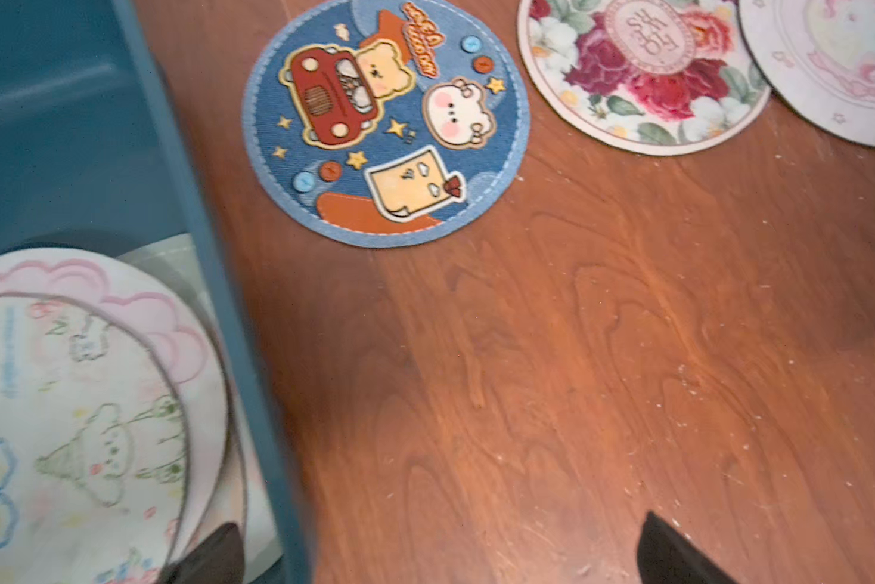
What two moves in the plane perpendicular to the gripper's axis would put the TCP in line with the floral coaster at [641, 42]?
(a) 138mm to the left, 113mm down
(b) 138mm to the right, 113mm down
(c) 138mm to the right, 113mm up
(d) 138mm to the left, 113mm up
(c)
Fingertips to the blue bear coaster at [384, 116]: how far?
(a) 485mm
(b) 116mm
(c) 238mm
(c)
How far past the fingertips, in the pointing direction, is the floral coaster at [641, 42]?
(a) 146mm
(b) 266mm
(b)
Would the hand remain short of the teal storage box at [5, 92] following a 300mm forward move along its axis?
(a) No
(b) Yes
(a)
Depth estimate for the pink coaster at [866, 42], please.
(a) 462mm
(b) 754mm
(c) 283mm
(c)
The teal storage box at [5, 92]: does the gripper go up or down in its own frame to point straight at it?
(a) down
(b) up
(b)
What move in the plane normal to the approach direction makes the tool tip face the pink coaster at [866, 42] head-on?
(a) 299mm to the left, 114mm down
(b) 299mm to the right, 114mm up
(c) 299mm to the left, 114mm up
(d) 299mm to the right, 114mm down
(b)
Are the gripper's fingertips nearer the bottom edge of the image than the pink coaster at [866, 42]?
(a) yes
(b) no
(a)
